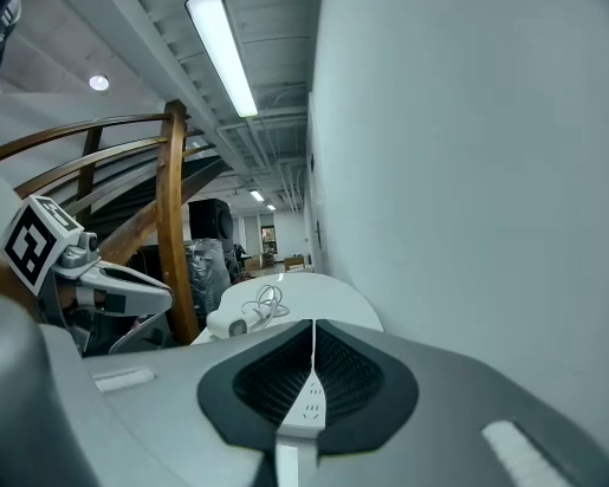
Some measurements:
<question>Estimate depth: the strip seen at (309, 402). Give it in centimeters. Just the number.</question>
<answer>20.0</answer>
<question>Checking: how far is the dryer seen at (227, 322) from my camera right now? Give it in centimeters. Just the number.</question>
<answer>39.4</answer>
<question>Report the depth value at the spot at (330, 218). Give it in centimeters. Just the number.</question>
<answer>110.2</answer>
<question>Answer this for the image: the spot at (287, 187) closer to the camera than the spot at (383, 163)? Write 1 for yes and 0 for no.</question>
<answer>0</answer>
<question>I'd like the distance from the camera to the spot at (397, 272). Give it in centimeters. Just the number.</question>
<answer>35.6</answer>
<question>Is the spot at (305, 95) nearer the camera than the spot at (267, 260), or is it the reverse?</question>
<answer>spot at (305, 95)</answer>
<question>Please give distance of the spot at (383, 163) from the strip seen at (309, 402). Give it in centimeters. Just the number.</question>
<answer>45.4</answer>
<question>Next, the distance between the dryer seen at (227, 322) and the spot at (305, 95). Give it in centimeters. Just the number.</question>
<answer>212.1</answer>
